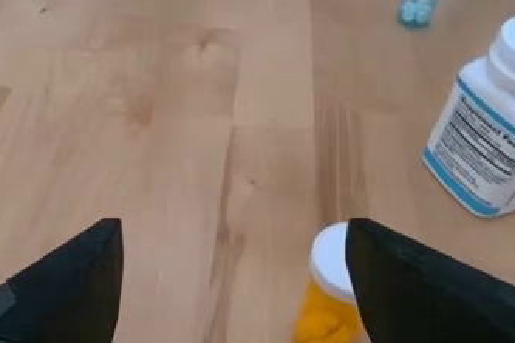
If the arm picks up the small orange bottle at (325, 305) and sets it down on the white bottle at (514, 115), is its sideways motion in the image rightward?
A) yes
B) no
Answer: A
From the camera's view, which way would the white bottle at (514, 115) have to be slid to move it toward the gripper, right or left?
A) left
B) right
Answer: A
